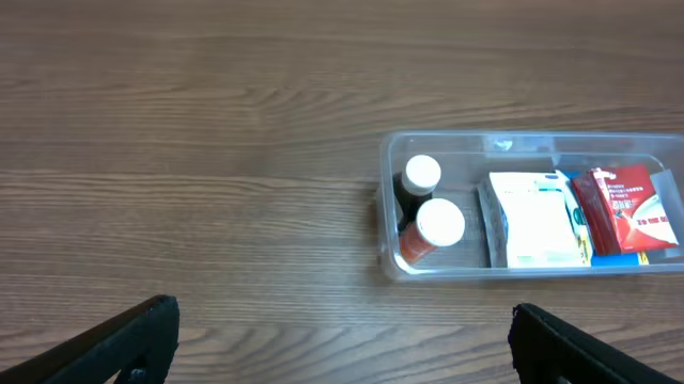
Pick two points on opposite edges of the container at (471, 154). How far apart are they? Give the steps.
Actual size ≈ 13.7 cm
Opposite edges: (530, 132), (530, 277)
Size in the image = 277 - 132 = 145 px
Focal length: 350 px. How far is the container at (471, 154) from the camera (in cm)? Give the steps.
Depth = focal length * actual size / size in the image = 350 * 13.7 / 145 = 33.1 cm
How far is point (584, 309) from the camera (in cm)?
36.9
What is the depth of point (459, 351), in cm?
34.4
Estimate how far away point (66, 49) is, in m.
0.438
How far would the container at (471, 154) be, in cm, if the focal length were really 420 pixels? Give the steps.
Depth = focal length * actual size / size in the image = 420 * 13.7 / 145 = 39.7 cm
